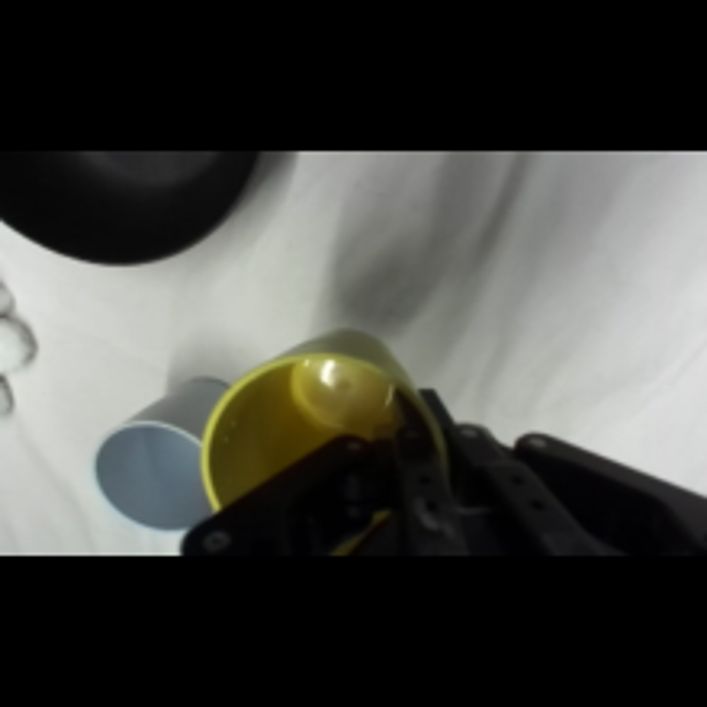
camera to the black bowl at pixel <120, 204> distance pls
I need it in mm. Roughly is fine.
239
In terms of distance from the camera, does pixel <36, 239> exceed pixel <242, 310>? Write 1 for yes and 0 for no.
0
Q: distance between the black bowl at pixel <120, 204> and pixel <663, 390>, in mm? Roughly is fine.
382
